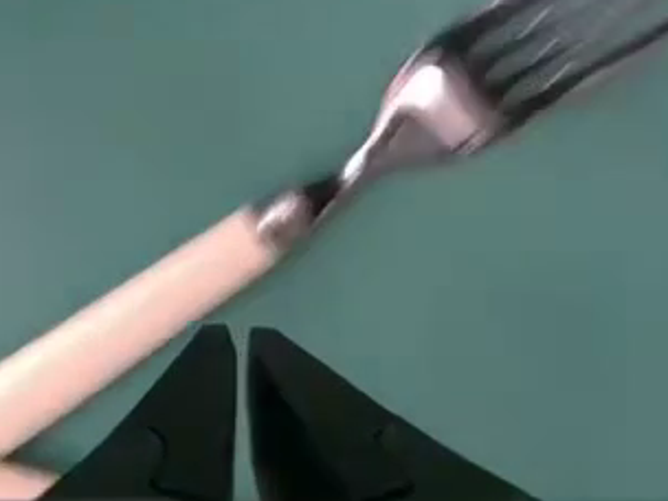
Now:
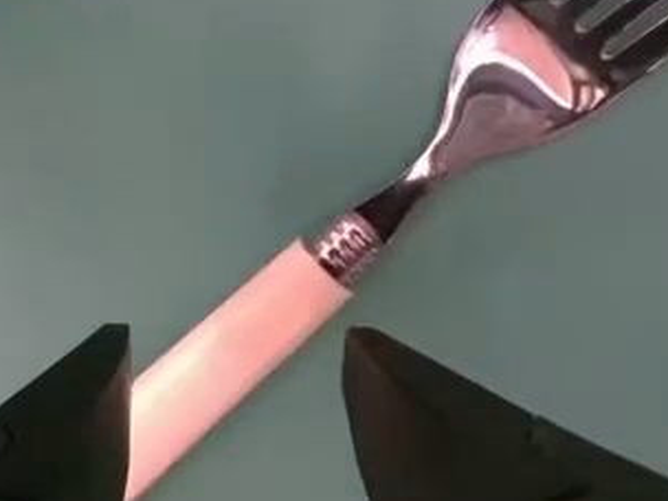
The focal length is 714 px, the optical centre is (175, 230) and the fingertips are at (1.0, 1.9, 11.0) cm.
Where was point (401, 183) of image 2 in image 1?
[337, 173]
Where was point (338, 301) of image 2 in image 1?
[271, 260]
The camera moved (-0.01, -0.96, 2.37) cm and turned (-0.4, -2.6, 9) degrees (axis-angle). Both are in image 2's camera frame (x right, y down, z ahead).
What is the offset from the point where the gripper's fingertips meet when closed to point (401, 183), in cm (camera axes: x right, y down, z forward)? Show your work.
Same point in image 1: (337, 173)
Lens distortion: small
With the camera's turn undone = (337, 173) rotated by (0.4, 2.6, -9) degrees = (360, 140)
Parallax in y = 140 - 183 = -43 px
Pixels from centre = 140 - 230 = -90 px
Depth = (focal length × move down - pixels from centre × move ahead) / parallax = (714 × (-0.96) - (-90) × 2.37) / (-43) = (-685.44 - (-213.3)) / (-43) = -472.14 / (-43) = 11.0 cm
Right of the camera = (x - centre x) × depth / focal length = (401 - 175) × 11.0 / 714 = 3.5 cm
Down from the camera = (y - centre y) × depth / focal length = (183 - 230) × 11.0 / 714 = -0.7 cm
Offset = (right, down, depth) - fingertips = (3.5, -0.7, 11.0) - (1.0, 1.9, 11.0) = (2.5, -2.6, 0.0) cm
Between the fingers? no
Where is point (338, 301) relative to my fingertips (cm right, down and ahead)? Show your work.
Same point in image 1: (271, 260)
Lens distortion: small
With the camera's turn undone = (271, 260) rotated by (0.4, 2.6, -9) degrees = (307, 237)
Parallax in y = 237 - 301 = -64 px
Pixels from centre = 237 - 230 = 7 px
Depth = (focal length × move down - pixels from centre × move ahead) / parallax = (714 × (-0.96) - 7 × 2.37) / (-64) = (-685.44 - 16.59) / (-64) = -702.03 / (-64) = 11.0 cm
Right of the camera = (x - centre x) × depth / focal length = (338 - 175) × 11.0 / 714 = 2.5 cm
Down from the camera = (y - centre y) × depth / focal length = (301 - 230) × 11.0 / 714 = 1.1 cm
Offset = (right, down, depth) - fingertips = (2.5, 1.1, 11.0) - (1.0, 1.9, 11.0) = (1.5, -0.8, 0.0) cm
Between the fingers? yes
